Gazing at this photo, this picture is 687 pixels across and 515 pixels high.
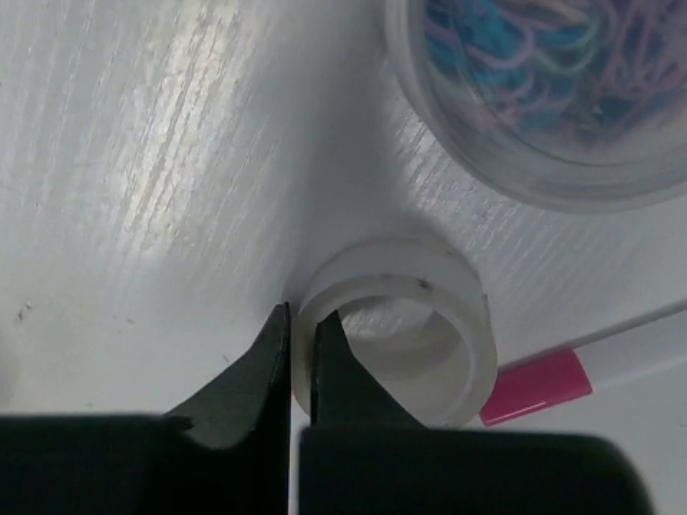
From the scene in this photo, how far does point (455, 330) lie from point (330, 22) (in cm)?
8.1

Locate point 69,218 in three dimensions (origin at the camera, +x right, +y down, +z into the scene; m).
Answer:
(-0.066, -0.009, 0.134)

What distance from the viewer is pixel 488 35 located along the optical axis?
0.111m

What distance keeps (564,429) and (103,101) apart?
0.497 ft

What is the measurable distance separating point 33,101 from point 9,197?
2.5cm

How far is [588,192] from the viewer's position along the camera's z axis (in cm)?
12.8

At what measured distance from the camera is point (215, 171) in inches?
5.08

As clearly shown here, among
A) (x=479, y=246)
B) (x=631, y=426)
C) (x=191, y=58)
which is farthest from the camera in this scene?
(x=631, y=426)

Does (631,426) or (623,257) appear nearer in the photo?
(623,257)

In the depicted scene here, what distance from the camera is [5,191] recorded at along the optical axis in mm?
130

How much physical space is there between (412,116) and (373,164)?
0.014 m

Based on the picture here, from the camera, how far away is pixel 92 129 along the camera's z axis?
0.124 m

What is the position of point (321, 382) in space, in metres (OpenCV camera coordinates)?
(-0.004, 0.021, 0.094)

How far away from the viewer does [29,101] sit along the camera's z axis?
0.397 feet

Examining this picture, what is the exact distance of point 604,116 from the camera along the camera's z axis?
0.120m

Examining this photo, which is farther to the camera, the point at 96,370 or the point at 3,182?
the point at 96,370

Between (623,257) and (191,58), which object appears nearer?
(191,58)

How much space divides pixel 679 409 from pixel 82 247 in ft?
0.555

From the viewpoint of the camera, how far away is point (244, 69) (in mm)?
119

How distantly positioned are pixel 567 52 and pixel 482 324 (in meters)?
0.063

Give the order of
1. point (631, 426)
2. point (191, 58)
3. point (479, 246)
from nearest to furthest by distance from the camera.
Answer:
1. point (191, 58)
2. point (479, 246)
3. point (631, 426)

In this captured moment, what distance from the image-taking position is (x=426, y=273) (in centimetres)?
13.1

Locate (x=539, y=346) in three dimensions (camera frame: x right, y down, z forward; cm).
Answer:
(5.3, 2.4, 15.2)
